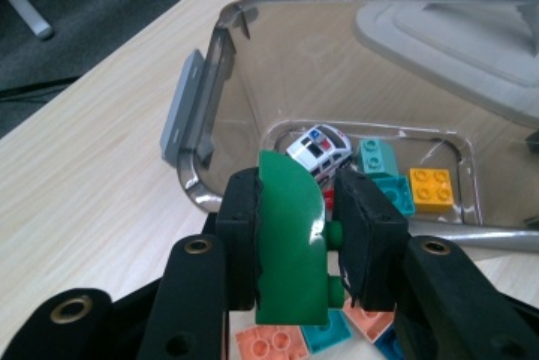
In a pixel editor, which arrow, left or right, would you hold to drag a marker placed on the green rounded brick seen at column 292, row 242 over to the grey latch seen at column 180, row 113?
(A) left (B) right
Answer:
A
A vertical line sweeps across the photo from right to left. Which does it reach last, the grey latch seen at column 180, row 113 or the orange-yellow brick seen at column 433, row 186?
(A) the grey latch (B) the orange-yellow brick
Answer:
A
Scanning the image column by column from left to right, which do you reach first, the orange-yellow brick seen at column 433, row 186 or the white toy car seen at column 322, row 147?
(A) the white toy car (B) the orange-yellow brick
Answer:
A
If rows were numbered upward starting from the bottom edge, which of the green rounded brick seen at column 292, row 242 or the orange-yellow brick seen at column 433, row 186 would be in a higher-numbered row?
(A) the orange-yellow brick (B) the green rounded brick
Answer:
A
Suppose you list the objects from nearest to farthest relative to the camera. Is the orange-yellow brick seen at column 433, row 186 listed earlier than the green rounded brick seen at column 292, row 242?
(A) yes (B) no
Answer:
B
